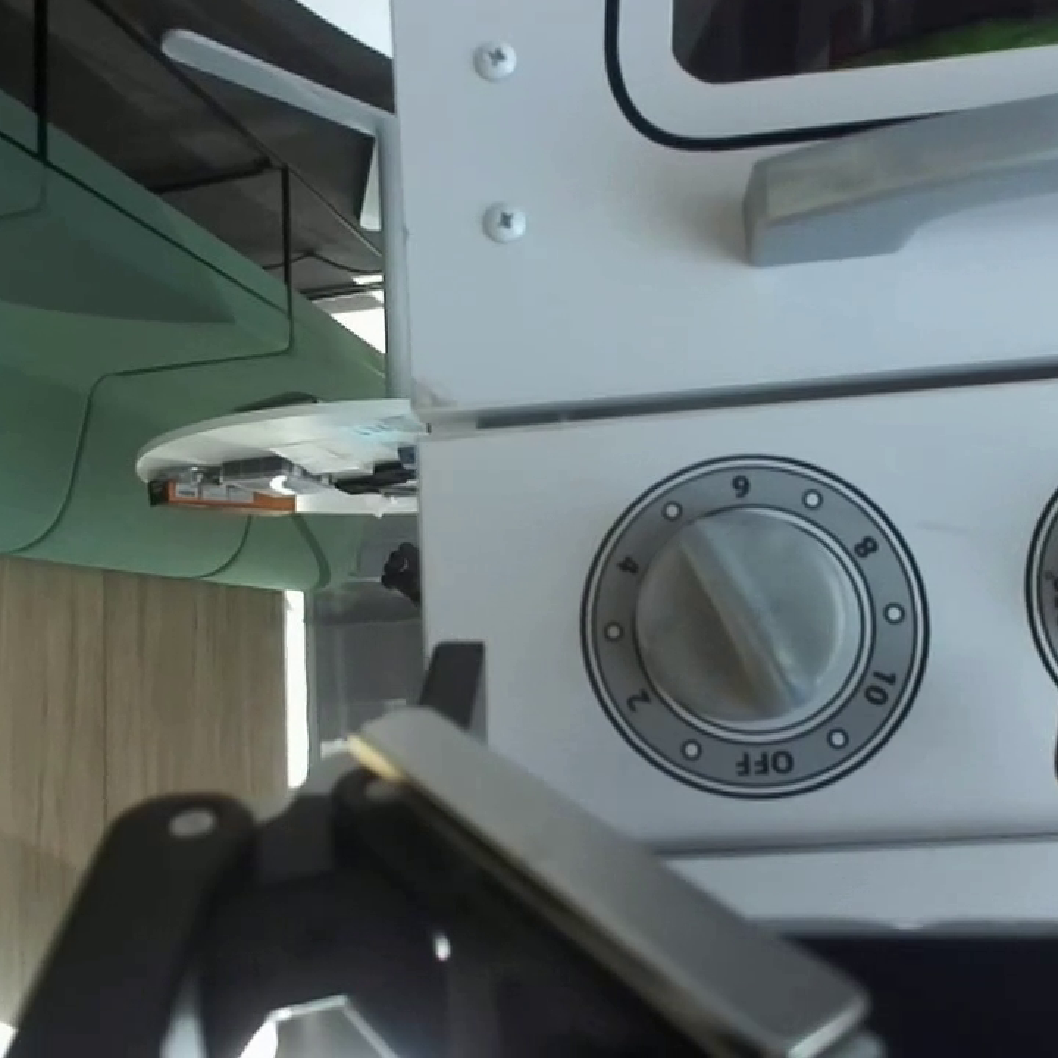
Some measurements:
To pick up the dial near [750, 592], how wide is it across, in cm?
Approximately 6 centimeters

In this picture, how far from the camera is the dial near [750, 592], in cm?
Approximately 18 centimeters

